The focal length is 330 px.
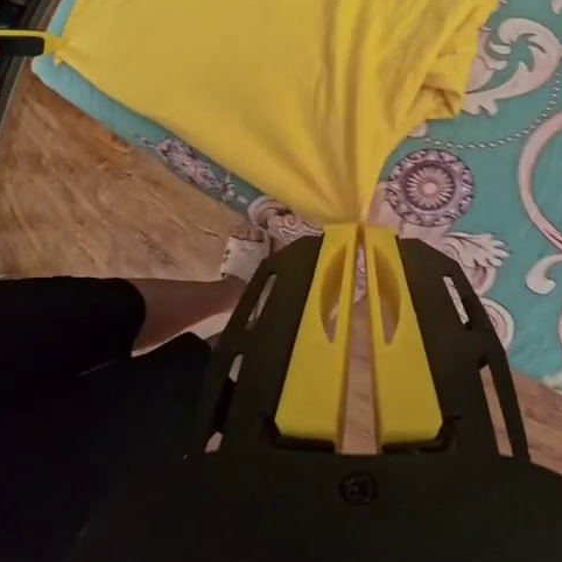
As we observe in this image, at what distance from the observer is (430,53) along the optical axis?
6.32 inches

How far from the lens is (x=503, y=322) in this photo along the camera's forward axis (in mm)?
187

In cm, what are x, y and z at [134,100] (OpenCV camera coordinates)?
(-15.2, -16.7, 28.0)

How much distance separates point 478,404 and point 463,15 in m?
0.240

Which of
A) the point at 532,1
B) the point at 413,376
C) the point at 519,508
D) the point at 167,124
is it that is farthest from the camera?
the point at 167,124

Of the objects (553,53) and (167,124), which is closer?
(553,53)

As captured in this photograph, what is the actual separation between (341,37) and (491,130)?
12.7 cm

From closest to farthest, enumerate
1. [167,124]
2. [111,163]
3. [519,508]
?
[519,508] → [167,124] → [111,163]

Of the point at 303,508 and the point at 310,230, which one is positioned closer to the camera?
the point at 303,508

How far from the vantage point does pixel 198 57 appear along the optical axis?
247 millimetres

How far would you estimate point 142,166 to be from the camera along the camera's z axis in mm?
1240

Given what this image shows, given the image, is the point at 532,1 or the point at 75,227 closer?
the point at 532,1

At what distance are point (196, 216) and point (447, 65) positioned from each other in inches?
41.60

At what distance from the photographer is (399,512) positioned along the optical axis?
0.144ft

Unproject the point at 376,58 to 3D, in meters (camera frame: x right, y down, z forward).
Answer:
(0.059, -0.149, 0.181)

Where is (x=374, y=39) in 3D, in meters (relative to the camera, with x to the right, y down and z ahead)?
(0.059, -0.167, 0.180)

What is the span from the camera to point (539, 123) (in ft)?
0.511

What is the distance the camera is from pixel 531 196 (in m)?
0.165

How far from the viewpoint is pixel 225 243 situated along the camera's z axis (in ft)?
3.548

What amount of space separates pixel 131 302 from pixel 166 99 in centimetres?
33.9

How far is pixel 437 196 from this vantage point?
19.1cm

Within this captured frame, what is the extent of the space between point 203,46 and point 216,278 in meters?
0.908

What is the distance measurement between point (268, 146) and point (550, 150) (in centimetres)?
20.0
